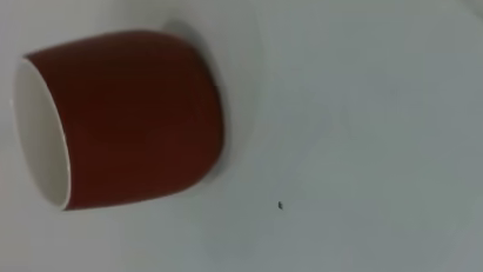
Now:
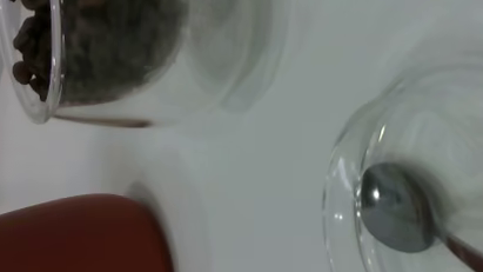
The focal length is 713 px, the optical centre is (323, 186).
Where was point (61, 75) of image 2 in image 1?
out of view
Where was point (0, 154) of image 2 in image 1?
out of view
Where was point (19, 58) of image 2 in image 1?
out of view
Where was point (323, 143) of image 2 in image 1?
out of view
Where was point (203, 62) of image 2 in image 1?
out of view
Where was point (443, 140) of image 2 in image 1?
out of view
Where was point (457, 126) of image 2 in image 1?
out of view
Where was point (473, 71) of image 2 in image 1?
out of view
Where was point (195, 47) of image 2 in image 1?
out of view
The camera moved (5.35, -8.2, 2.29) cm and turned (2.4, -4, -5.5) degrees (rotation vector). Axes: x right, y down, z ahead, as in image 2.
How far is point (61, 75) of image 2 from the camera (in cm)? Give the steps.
In image 1: out of view, so can't triangulate
Depth by eye ~ 22.0 cm
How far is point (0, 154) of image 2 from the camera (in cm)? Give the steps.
In image 1: out of view, so can't triangulate
Depth by eye ~ 72.4 cm
